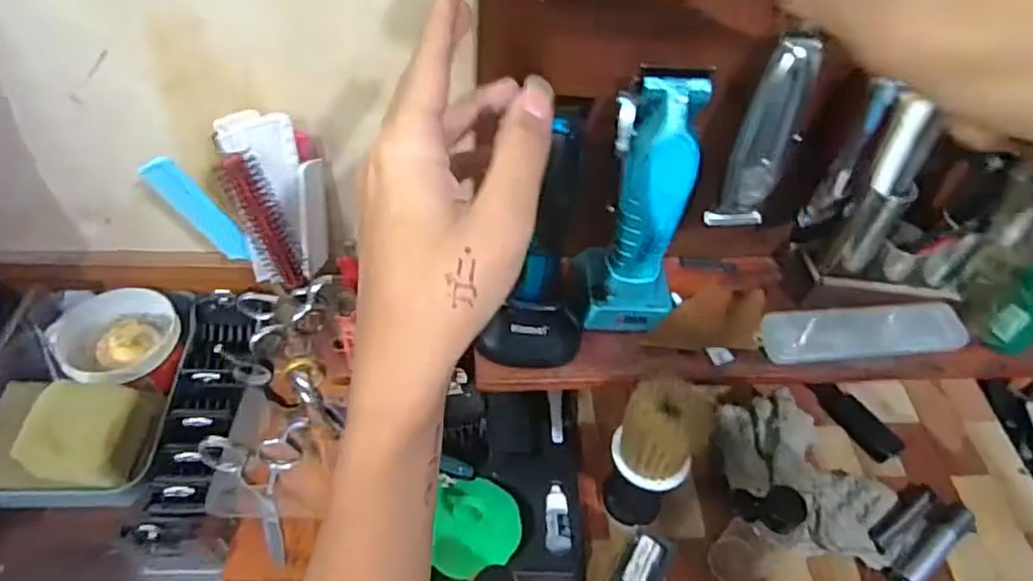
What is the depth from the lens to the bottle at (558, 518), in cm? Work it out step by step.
Edges: (558, 484), (558, 554)
Actual span across the line of sight ≈ 5.4 cm
Apparent span = 554 − 484 = 70 px
Focal length ≈ 660 px
Distance = focal length × actual span ÷ apparent span = 660 × 5.4 ÷ 70 = 50.9 cm
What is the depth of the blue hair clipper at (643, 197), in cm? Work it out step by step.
Edges: (661, 66), (616, 331)
Actual span across the line of sight ≈ 18.5 cm
Apparent span = √((661 − 616)² + (331 − 66)²) = 269 px
Distance = focal length × actual span ÷ apparent span = 660 × 18.5 ÷ 269 = 45.4 cm
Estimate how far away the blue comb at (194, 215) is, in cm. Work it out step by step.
Edges: (147, 161), (250, 258)
Actual span across the line of sight ≈ 9.7 cm
Apparent span = √((250 − 147)² + (258 − 161)²) = 141 px
Distance = focal length × actual span ÷ apparent span = 660 × 9.7 ÷ 141 = 45.4 cm
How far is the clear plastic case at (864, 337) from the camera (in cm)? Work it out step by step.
Edges: (758, 339), (964, 326)
Actual span across the line of sight ≈ 15.9 cm
Apparent span = √((964 − 758)² + (339 − 326)²) = 206 px
Distance = focal length × actual span ÷ apparent span = 660 × 15.9 ÷ 206 = 50.9 cm
